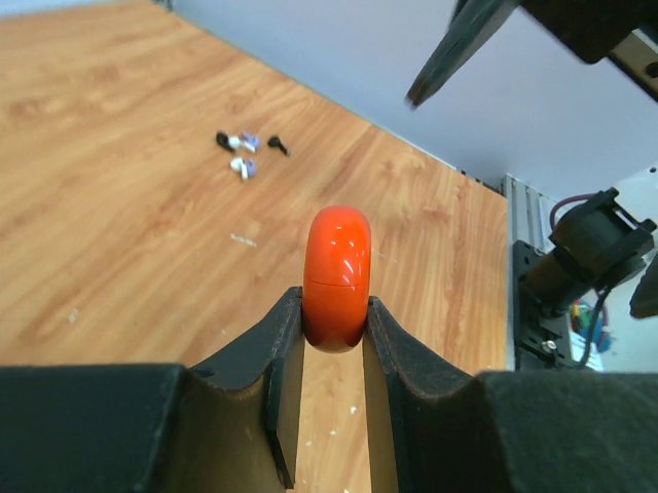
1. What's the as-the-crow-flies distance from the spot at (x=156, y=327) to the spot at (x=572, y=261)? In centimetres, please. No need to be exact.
43 cm
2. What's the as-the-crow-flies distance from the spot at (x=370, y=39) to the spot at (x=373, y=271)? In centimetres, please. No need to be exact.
46 cm
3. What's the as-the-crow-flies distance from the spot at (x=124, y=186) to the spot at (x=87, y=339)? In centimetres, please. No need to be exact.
16 cm
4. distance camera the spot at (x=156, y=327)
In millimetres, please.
301 mm
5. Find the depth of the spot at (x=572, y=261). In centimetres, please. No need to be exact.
45 cm
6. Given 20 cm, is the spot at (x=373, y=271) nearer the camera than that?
no
